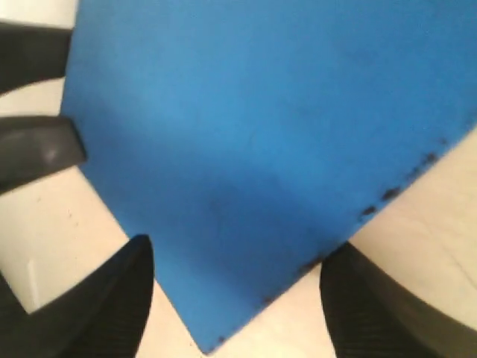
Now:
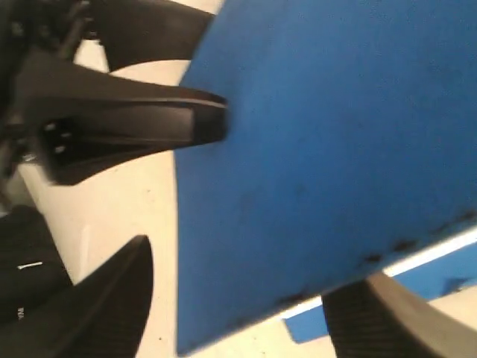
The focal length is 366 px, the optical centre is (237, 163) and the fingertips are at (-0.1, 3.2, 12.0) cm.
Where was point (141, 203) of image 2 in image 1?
[68, 230]
